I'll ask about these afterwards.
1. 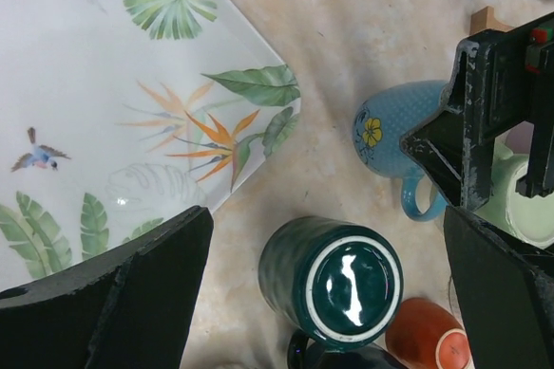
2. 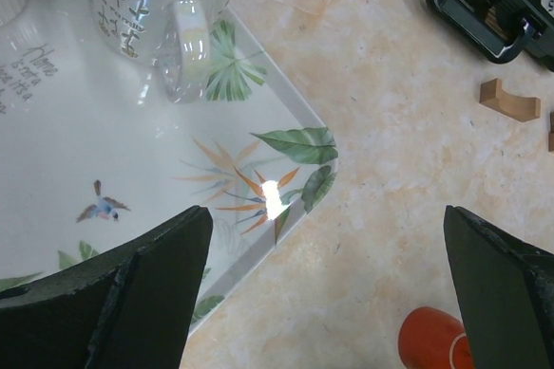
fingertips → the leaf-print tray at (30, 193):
23 cm.
